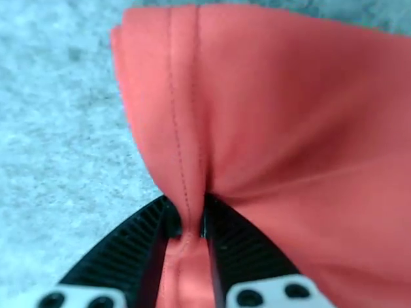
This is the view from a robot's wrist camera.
Estimate the camera's range to the surface at (x=74, y=274). Measure in cm.
8.2 cm
Range to the surface at (x=148, y=266) (cm)?
8.7 cm
depth of the surface at (x=224, y=295)
Measure in cm.
7.6 cm
Estimate the distance that separates the surface at (x=79, y=272) and the surface at (x=112, y=108). Measure in cm.
4.8 cm
Tell me how far into the scene the surface at (x=79, y=272) sits, measured from the camera. Measure in cm.
8.3 cm
How far back from the lens is the surface at (x=112, y=108) (cm)?
9.1 cm
